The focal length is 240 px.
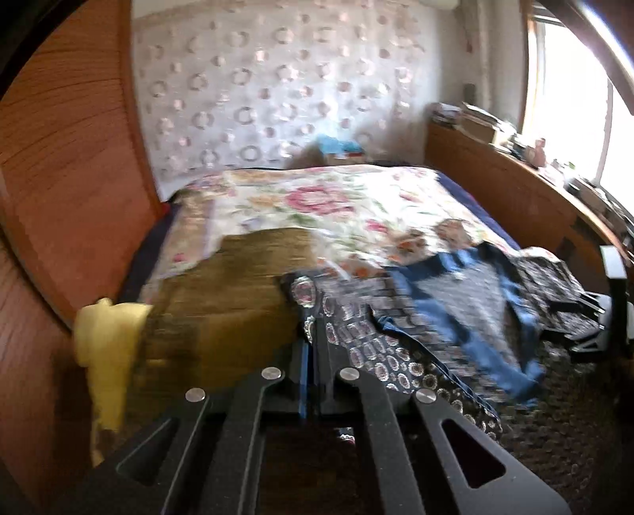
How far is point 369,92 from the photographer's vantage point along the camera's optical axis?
1540 mm

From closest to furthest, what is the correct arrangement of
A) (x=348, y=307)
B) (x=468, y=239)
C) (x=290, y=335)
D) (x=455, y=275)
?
(x=290, y=335)
(x=348, y=307)
(x=455, y=275)
(x=468, y=239)

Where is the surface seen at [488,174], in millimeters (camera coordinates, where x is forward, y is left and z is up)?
(1314, -1263, 658)

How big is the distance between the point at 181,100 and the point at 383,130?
64.25 inches

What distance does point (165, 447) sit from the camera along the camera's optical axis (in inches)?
1.65

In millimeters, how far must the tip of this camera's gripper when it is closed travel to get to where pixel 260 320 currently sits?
67

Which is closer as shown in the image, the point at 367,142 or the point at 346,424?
the point at 346,424

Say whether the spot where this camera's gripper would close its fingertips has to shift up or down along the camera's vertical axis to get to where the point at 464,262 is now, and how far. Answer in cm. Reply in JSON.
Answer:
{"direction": "up", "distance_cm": 4.1}

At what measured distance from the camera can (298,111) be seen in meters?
1.588

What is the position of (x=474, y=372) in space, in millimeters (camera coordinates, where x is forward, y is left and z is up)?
(193, -168, -108)

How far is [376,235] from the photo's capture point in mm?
795

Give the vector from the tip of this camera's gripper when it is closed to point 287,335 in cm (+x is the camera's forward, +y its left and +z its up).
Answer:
(4.0, 1.7, -1.4)

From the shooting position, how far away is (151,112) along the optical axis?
1293 millimetres

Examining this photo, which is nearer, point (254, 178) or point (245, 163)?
point (254, 178)

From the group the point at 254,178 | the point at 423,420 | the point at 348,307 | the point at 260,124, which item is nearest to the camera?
the point at 423,420

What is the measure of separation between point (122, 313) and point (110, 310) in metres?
0.030

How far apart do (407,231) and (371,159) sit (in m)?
1.332

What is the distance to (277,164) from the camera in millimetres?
1847

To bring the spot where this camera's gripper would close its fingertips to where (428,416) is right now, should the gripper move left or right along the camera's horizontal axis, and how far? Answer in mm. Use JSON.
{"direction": "right", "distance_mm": 32}

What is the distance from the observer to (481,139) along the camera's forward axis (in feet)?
4.213

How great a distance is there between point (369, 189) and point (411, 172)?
41.4 cm

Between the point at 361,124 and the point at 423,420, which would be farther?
the point at 361,124

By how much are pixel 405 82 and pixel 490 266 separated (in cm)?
197.4

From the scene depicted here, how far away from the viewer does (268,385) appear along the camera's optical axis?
0.067 metres

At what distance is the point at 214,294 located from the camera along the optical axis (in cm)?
21.3

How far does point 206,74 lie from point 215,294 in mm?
1855

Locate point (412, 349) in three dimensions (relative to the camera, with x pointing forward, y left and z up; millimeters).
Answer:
(187, -86, -69)
